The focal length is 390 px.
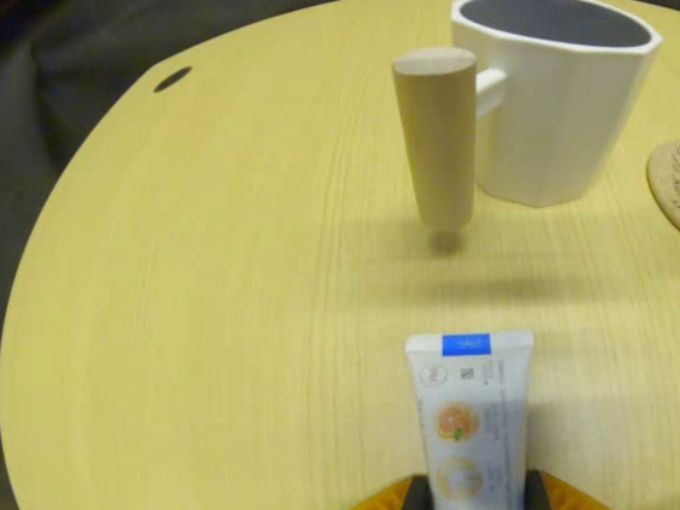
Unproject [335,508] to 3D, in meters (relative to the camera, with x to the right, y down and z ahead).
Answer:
(-0.012, 0.116, 0.128)

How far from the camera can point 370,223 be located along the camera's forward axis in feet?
0.633

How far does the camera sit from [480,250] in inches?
6.47

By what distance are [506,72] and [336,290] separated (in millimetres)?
126

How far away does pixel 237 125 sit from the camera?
0.302 meters

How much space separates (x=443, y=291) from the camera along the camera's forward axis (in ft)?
0.524

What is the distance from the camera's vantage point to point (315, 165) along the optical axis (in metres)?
0.232

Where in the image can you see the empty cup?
(555, 96)

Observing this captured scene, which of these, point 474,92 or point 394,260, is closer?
point 474,92

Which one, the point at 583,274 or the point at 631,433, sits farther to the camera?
the point at 583,274

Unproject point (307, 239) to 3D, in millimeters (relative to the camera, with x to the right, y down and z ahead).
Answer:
(-17, -9, 201)

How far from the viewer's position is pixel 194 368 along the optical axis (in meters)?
0.187

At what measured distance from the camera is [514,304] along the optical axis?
14.6 cm

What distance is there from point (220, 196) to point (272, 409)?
15.9 cm

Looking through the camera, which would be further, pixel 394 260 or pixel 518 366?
pixel 394 260

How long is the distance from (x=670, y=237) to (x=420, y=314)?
0.133 meters

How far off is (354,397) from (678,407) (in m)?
0.140

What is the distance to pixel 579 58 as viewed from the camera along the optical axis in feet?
0.292

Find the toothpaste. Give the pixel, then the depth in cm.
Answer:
(467, 449), 9.9 cm
